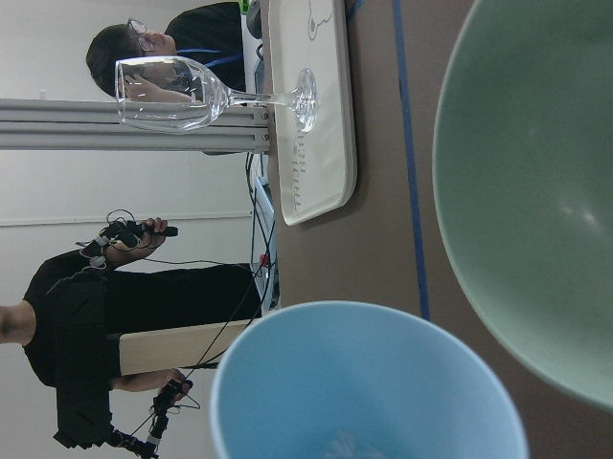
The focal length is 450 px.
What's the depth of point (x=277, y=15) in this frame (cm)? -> 59.3
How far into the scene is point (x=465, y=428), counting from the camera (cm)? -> 15.8
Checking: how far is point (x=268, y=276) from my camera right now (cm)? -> 106.5
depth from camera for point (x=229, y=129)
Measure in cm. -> 64.5
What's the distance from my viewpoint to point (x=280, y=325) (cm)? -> 18.0
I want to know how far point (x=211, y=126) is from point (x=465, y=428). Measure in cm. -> 56.2
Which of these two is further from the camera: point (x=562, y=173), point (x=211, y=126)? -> point (x=211, y=126)
